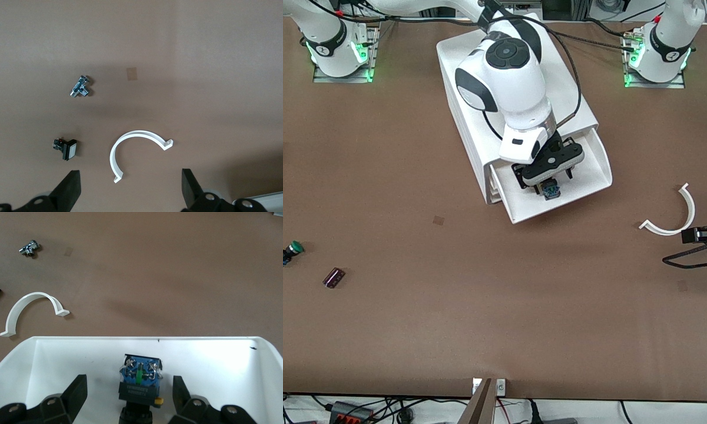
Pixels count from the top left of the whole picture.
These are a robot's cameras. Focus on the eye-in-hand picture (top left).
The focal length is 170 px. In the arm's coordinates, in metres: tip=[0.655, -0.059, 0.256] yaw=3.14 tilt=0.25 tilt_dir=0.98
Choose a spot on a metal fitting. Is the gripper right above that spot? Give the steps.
Metal fitting: at (80, 86)
Going straight down, the gripper lands at: (153, 101)
Gap right in the image ≈ -0.176 m
Gap up in the image ≈ 0.040 m
Image right, in the arm's axes = (cos(yaw), sin(yaw)) = (cos(3.14), sin(3.14)) = (-1.000, 0.002)
Image up, in the arm's axes = (-sin(yaw), cos(yaw)) = (-0.002, -1.000)
Move = gap right × image right + gap up × image up = -0.176 × (-1.000, 0.002) + 0.040 × (-0.002, -1.000) = (0.176, -0.040) m
Target = tip + move = (0.655, -0.059) + (0.176, -0.040) = (0.831, -0.099) m
Distance to move = √(0.176² + (-0.040)²) = 0.180 m
Lined up (within 0.02 m)? 0.180 ≥ 0.02, so no
